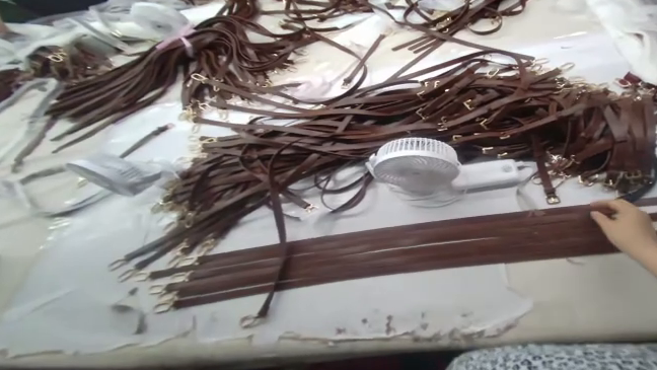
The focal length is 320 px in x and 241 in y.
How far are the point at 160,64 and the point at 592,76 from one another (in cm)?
151.1

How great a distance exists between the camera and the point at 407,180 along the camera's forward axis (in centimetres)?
64.8

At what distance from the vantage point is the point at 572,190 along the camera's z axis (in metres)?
0.55

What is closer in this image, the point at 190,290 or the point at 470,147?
the point at 470,147

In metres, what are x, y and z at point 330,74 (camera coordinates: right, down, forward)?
(0.001, -0.473, 1.038)

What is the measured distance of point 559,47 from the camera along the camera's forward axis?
67.0cm

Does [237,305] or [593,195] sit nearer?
[593,195]

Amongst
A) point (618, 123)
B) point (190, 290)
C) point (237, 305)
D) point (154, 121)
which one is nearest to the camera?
point (618, 123)

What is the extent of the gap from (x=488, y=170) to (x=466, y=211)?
126mm

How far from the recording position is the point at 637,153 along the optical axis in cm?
46.3

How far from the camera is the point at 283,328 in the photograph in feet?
2.58

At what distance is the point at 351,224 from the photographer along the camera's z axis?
2.631 ft

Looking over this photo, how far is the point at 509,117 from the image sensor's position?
61.3 centimetres

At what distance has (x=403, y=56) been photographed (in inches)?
36.63

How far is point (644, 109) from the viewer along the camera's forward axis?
484 mm

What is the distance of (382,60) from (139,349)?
109.0 cm

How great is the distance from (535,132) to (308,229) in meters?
0.60

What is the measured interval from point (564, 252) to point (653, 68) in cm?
63.8

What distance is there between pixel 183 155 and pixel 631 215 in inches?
47.72

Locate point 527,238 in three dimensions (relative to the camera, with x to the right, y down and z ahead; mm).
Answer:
(384, 151, 579)

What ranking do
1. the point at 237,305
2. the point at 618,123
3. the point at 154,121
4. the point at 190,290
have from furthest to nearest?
the point at 154,121
the point at 190,290
the point at 237,305
the point at 618,123

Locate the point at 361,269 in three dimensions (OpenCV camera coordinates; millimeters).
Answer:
(79, 233, 743)
